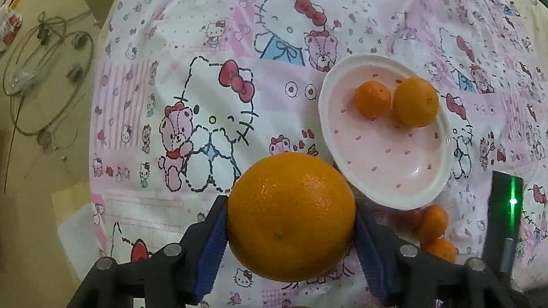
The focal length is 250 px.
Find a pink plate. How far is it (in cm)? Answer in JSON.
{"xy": [400, 167], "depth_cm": 28.0}
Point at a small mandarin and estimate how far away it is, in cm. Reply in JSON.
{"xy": [371, 95], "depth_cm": 26.5}
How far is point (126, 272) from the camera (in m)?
0.062
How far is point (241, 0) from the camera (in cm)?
27.4
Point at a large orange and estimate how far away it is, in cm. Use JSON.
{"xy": [291, 207], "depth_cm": 9.4}
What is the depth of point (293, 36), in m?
0.289
